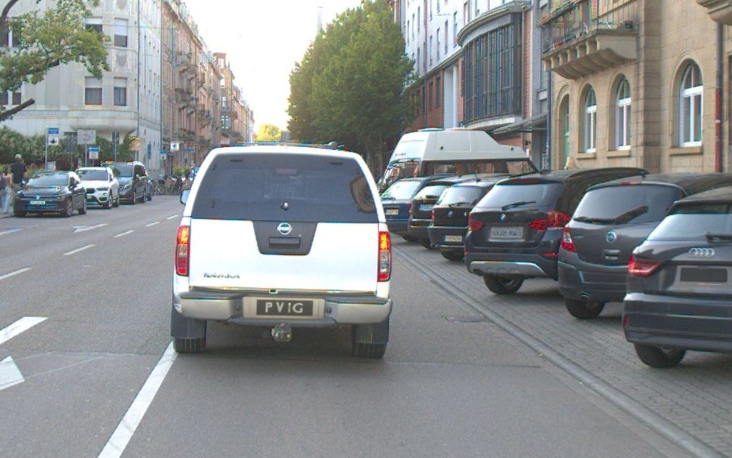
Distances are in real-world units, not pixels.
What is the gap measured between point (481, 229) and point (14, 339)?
6522 mm

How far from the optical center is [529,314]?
43.3ft

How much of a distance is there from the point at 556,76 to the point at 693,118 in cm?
1281

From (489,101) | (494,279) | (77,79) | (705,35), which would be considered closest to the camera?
(494,279)

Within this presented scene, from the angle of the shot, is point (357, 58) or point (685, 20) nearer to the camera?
point (685, 20)

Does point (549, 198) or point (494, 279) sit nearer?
point (549, 198)

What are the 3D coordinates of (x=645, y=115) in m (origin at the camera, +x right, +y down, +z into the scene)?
(6.77, -2.64, 28.29)

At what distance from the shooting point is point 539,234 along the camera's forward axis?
14200 millimetres

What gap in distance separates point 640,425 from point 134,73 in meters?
70.1

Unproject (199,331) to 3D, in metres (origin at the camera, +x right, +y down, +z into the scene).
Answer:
(-1.36, 0.80, 9.36)

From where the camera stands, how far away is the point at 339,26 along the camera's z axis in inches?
3025

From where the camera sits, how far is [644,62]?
28.3 meters

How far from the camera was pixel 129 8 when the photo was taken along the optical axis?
243ft

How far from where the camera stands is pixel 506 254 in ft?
47.3

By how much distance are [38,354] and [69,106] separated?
66.8 m

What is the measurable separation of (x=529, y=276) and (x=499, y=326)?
2.60 meters

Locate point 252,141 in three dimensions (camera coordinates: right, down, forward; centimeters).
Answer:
(-102, -75, 1031)

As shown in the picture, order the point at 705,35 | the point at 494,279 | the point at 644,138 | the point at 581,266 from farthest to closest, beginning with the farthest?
the point at 644,138 → the point at 705,35 → the point at 494,279 → the point at 581,266

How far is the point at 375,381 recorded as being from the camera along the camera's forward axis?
8.99 meters

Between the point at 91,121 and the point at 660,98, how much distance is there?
51.5 metres

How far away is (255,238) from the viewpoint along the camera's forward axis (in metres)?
8.75

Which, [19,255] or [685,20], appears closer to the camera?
[19,255]

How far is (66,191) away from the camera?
122ft
